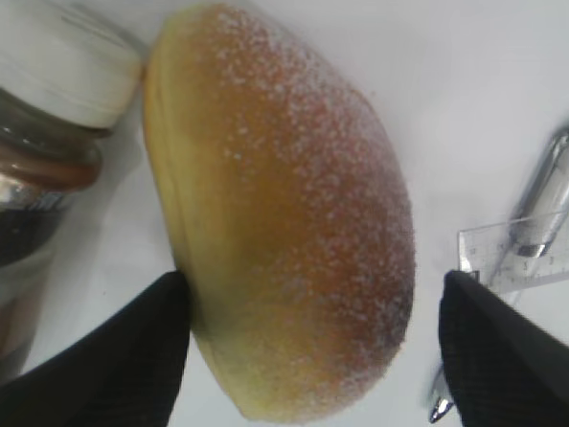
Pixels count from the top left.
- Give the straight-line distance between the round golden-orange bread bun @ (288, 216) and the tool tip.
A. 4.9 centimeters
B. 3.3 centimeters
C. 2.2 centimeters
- B. 3.3 centimeters
